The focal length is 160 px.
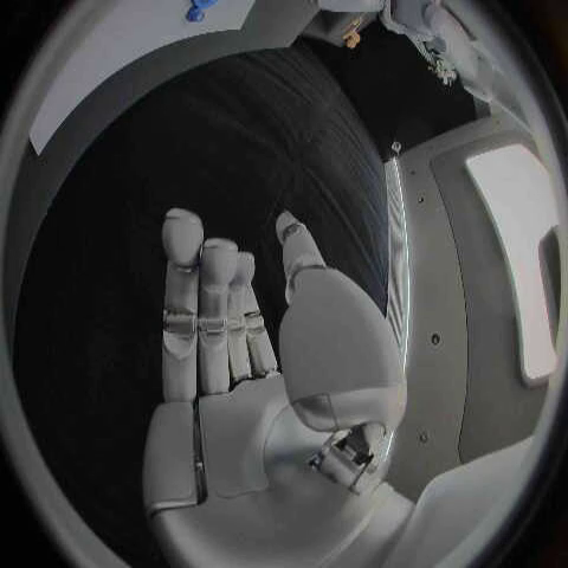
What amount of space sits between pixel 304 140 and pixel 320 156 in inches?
5.91

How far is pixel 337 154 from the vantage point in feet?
3.734

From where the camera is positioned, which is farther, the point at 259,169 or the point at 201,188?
the point at 259,169

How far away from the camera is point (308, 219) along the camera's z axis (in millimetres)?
835

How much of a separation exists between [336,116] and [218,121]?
139.7cm

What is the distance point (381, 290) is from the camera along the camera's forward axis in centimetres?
127.5

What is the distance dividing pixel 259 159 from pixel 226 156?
17.5cm

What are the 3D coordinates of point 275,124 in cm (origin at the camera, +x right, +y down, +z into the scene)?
(-2.5, -77.6, 78.4)

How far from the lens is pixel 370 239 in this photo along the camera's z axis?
49.64 inches

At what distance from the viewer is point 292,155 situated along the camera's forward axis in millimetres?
834

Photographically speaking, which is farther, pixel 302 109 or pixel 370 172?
pixel 370 172

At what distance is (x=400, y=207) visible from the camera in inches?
63.73

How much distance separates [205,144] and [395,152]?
2874 millimetres

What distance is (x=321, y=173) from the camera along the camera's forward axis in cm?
96.2

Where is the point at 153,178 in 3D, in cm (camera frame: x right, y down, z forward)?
(-46.3, -31.2, 42.6)

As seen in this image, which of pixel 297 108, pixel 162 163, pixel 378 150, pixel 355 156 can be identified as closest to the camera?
pixel 162 163

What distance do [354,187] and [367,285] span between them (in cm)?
69.9

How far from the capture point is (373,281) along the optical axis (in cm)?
119.5

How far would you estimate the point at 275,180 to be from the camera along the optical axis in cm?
74.1

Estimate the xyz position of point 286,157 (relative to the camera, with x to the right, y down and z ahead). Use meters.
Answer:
(0.044, -0.578, 0.803)

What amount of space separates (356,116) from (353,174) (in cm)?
135.1

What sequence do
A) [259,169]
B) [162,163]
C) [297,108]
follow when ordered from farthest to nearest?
[297,108]
[259,169]
[162,163]

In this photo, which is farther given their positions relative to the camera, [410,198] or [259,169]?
[410,198]
